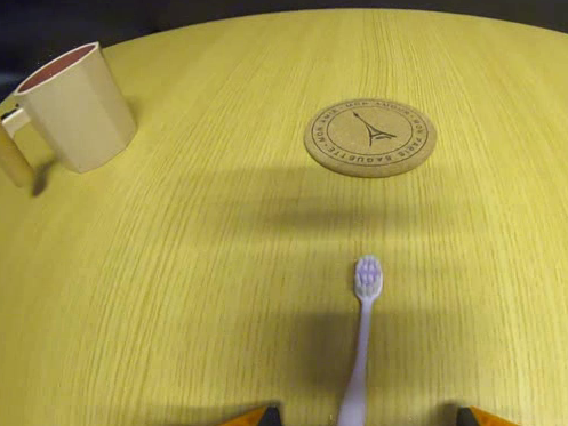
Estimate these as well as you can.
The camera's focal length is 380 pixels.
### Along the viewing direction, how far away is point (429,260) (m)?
Approximately 0.176 m

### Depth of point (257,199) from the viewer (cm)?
Approximately 22.4 cm

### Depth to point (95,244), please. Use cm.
Approximately 22.5 cm

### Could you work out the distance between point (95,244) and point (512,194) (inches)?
Approximately 10.7 in

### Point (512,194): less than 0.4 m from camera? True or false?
True

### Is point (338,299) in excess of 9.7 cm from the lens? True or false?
True

